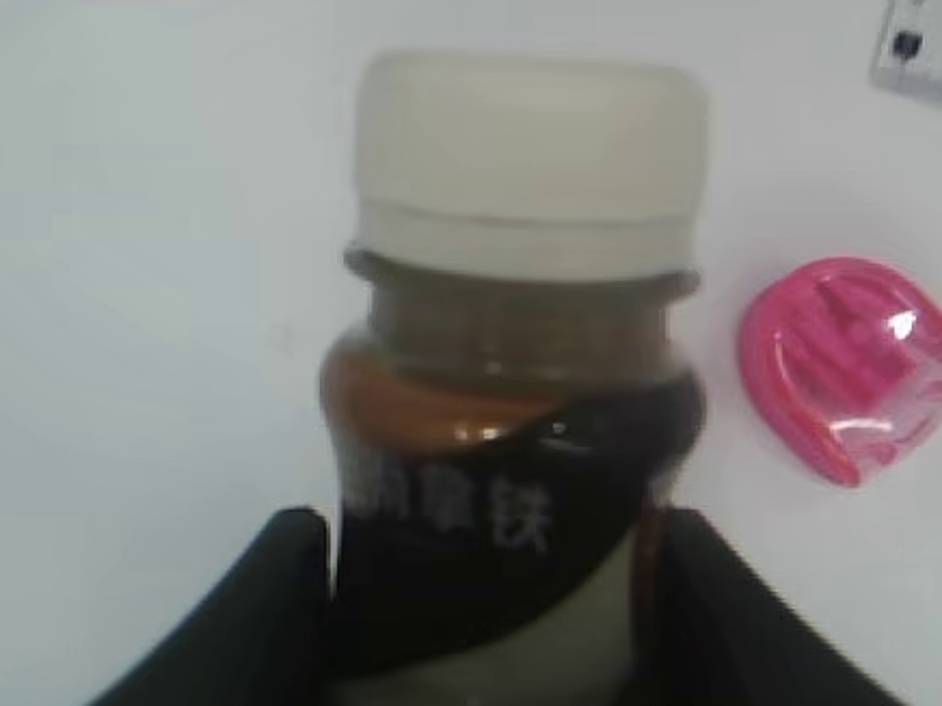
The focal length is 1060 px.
> Out of the pink sharpener at column 856, row 368 and the brown coffee bottle at column 521, row 452, which one is the farther away?
the pink sharpener
> What gripper opening do I need for the pink sharpener at column 856, row 368? Report lengths in metres.
around 0.041 m
